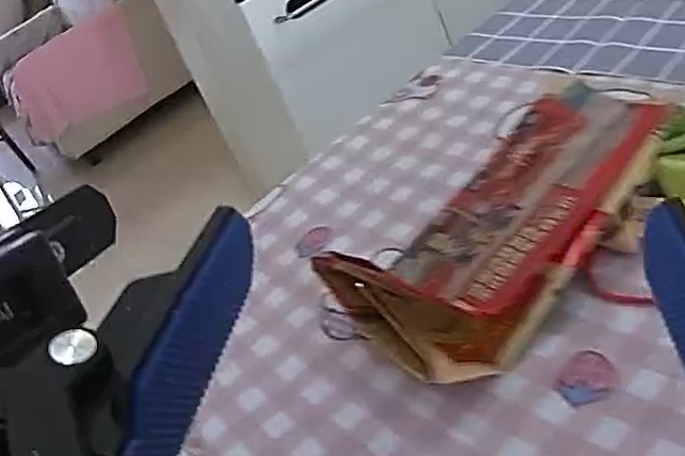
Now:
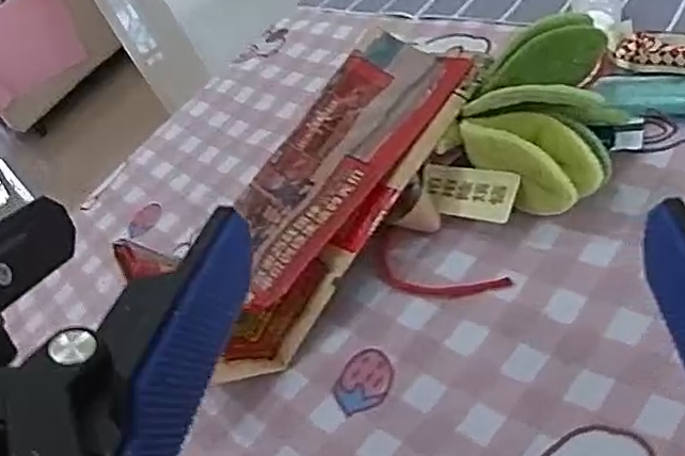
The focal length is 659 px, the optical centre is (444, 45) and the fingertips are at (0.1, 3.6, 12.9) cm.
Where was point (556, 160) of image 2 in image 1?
out of view
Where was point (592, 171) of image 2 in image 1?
out of view
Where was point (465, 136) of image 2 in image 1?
[663, 170]
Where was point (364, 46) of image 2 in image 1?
[552, 92]
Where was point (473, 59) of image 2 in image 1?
[665, 106]
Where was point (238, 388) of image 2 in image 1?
[453, 390]
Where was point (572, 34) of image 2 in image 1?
out of view
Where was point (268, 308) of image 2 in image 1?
[488, 317]
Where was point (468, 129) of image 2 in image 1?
[668, 163]
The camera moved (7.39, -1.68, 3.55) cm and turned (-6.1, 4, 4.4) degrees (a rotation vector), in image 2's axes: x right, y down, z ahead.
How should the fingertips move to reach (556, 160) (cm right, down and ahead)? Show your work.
In image 1: out of view, so can't triangulate
Estimated depth ~ 23.0 cm
Right of the camera = (x - centre x) * depth / focal length = (556 - 444) * 23.0 / 659 = 3.9 cm
Down from the camera = (y - centre y) * depth / focal length = (160 - 45) * 23.0 / 659 = 4.0 cm
Offset = (right, down, depth) - fingertips = (3.9, 4.0, 23.0) - (0.1, 3.6, 12.9) = (3.8, 0.4, 10.1) cm
Between the fingers? no
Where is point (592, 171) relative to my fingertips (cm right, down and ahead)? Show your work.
In image 1: out of view, so can't triangulate
Estimated depth ~ 22.0 cm
Right of the camera ~ 5.1 cm
Down from the camera ~ 4.3 cm
Offset = (right, down, depth) - fingertips = (5.1, 4.3, 22.0) - (0.1, 3.6, 12.9) = (5.0, 0.7, 9.1) cm
Between the fingers? no
